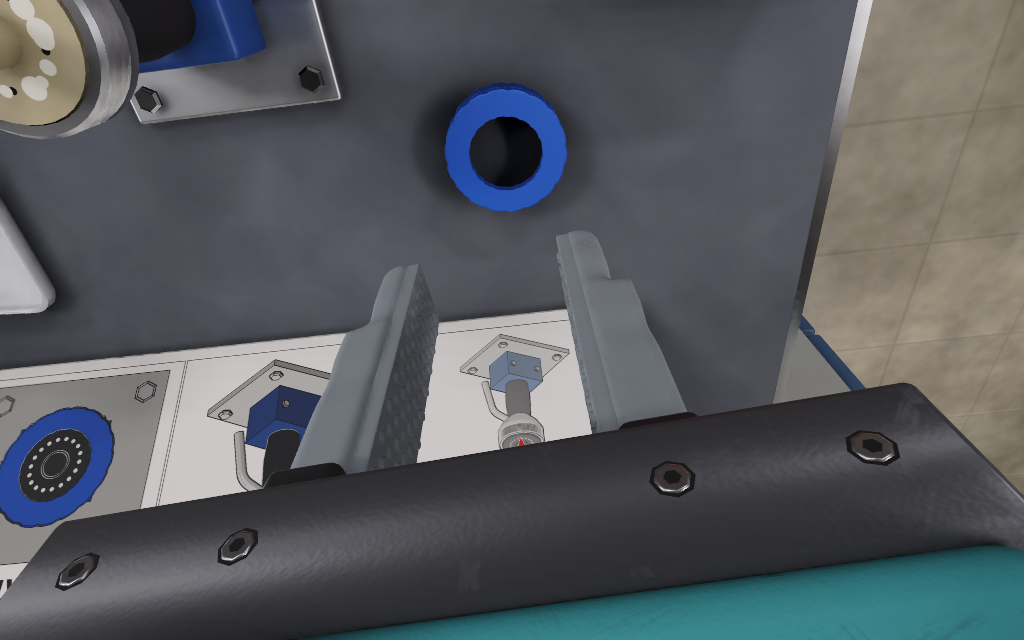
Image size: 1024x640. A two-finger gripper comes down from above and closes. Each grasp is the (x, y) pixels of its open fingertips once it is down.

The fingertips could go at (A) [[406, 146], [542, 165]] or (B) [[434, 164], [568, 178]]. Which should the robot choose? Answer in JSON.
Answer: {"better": "B", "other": "finger_hits_object"}

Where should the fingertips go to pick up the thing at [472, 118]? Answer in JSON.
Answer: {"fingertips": [[425, 150], [583, 141]]}

